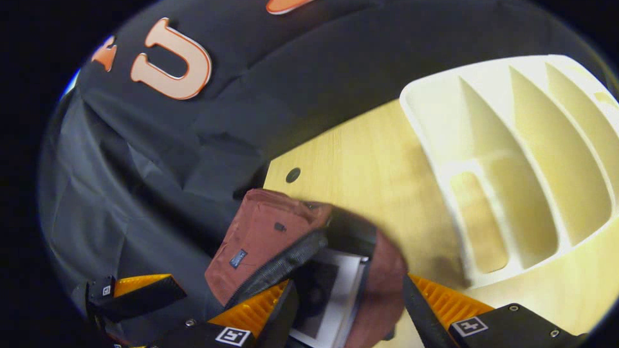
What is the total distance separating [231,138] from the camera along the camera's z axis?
649mm

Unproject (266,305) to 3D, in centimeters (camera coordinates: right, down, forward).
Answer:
(-3.0, 8.9, 10.2)

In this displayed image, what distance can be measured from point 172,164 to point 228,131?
0.32 m

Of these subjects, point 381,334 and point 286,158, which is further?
point 286,158

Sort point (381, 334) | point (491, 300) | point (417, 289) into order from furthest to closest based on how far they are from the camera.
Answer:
point (381, 334)
point (491, 300)
point (417, 289)

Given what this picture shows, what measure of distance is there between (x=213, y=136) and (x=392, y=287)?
671 millimetres

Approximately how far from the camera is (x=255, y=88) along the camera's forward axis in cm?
51.8

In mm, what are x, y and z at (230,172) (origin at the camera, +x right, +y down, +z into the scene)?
(-311, -12, 778)

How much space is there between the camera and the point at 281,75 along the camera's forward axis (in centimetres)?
47.9

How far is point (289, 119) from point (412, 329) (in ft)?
2.09

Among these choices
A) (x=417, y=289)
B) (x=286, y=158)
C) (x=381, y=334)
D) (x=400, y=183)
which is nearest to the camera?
(x=417, y=289)

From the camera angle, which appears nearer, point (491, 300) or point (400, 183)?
point (491, 300)

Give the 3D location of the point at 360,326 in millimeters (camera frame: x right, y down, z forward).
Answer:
(60, 234, 204)

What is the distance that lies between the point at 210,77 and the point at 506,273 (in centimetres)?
74.7

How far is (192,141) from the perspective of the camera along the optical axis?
24.83 inches

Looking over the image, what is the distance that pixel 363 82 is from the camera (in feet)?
1.59

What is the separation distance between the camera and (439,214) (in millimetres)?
266

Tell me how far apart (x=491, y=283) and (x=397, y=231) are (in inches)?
7.07

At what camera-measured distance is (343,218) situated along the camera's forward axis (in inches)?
12.65

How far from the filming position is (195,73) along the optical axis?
1.418 ft

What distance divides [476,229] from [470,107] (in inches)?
7.76

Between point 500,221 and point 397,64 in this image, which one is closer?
point 500,221

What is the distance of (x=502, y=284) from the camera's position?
5.41 inches
